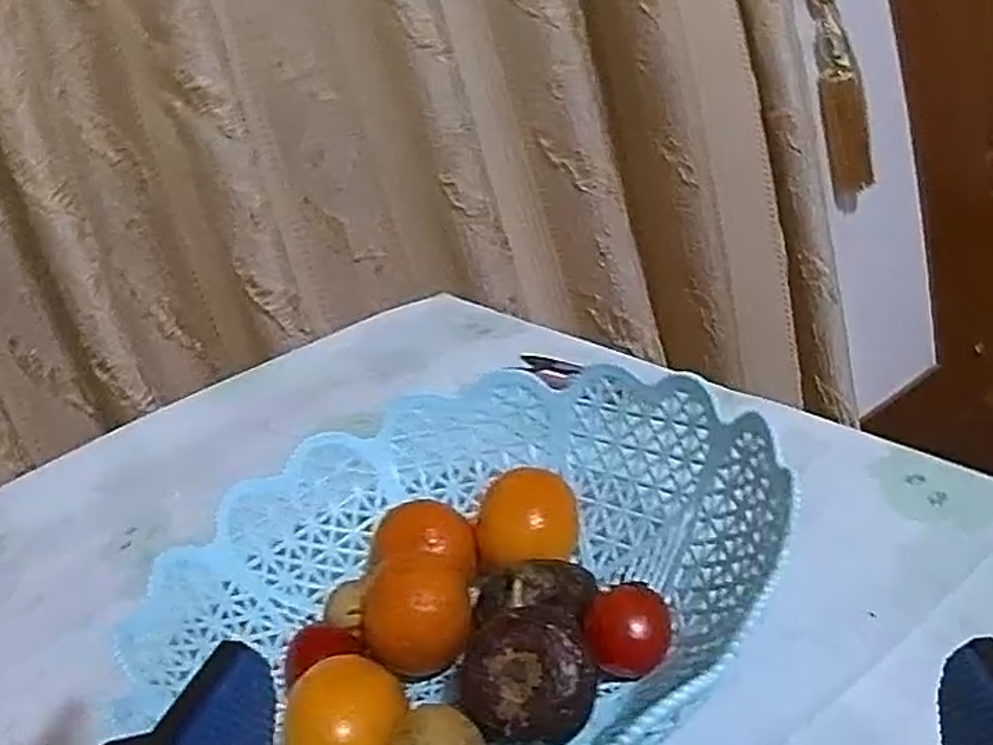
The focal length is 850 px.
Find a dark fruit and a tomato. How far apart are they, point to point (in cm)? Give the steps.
Dark fruit: at (526, 672), depth: about 22.7 cm
Tomato: at (626, 629), depth: about 24.3 cm
Offset in the image plane: about 2.9 cm
Depth offset = 24.3 - 22.7 = 1.6 cm
Distance = sqrt(offset in the image plane^2 + depth offset^2) = sqrt(2.9^2 + 1.6^2) = 3.3 cm
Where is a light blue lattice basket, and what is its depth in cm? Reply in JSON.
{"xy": [680, 490], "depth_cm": 29.3}
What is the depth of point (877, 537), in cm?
28.3
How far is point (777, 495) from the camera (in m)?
0.234
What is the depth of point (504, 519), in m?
0.295
